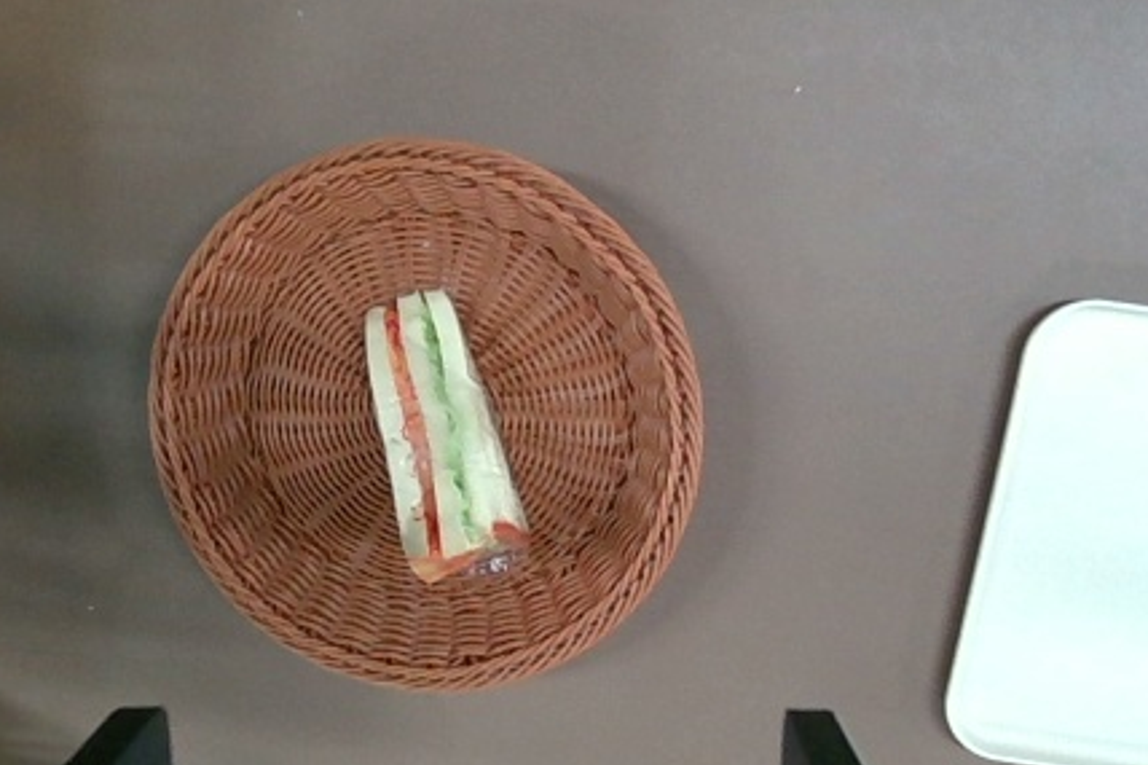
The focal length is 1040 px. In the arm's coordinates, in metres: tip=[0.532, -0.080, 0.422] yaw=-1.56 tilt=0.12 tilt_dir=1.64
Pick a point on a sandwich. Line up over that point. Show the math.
Sandwich: pixel (441, 438)
Where the gripper would land: (623, 360)
Error right in the picture ≈ -0.083 m
Error up in the picture ≈ -0.028 m
Picture right, in the arm's axes = (cos(yaw), sin(yaw)) = (cos(-1.56), sin(-1.56)) = (0.011, -1.000)
Picture up, in the arm's axes = (-sin(yaw), cos(yaw)) = (1.000, 0.011)
Move = error right · picture right + error up · picture up = -0.083 · (0.011, -1.000) + (-0.028) · (1.000, 0.011) = (-0.029, 0.083) m
New position = tip + move = (0.532, -0.080) + (-0.029, 0.083) = (0.503, 0.003) m
Length of the move = √((-0.029)² + 0.083²) = 0.088 m
Lined up already (within 0.02 m)? 0.088 ≥ 0.02, so no
